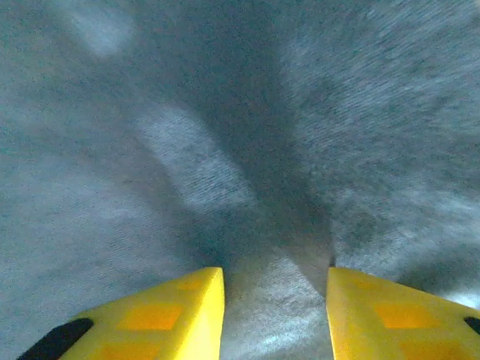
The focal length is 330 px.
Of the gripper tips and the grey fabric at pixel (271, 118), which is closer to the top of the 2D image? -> the grey fabric at pixel (271, 118)
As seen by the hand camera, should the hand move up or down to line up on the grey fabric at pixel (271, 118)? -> up
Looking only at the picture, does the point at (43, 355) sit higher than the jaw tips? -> no
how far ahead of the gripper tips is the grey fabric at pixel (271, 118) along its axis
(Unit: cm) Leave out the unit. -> 1.3
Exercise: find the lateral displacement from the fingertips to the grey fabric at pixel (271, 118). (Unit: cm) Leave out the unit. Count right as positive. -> -0.1
